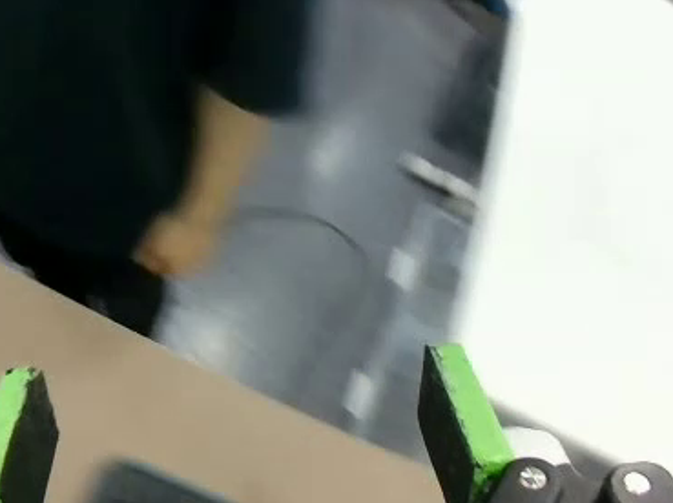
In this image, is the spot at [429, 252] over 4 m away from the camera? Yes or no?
no
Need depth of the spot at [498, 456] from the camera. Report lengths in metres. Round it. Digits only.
0.1
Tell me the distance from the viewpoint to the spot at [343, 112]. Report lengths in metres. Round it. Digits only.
2.1
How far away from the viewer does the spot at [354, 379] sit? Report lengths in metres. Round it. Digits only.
1.6
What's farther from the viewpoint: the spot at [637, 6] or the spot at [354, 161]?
spot at [354, 161]
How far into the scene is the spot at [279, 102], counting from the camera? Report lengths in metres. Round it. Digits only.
0.6
